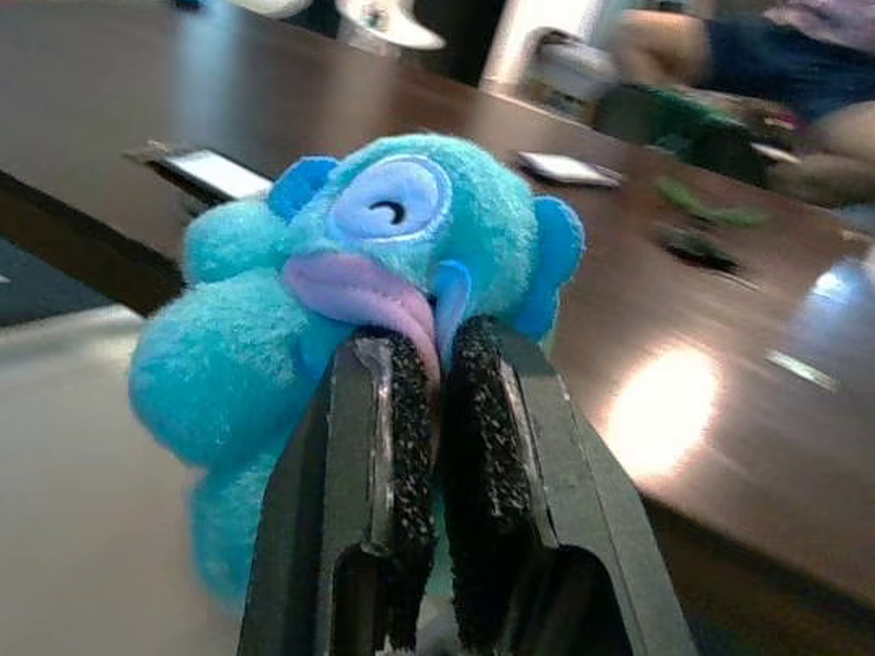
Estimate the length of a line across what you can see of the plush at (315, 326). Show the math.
Actual span ≈ 7.2 cm
Edge pixels: (173, 451), (500, 165)
Span in the image = √((500 − 173)² + (451 − 165)²) = 434 px
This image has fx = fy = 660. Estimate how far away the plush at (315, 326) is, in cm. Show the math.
Distance = focal length × actual span / span in the image = 660 × 7.2 / 434 = 10.9 cm
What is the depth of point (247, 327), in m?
0.106
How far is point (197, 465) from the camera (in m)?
0.105
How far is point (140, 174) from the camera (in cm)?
49.2
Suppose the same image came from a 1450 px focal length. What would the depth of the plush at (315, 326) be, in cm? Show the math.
Distance = focal length × actual span / span in the image = 1450 × 7.2 / 434 = 24.1 cm
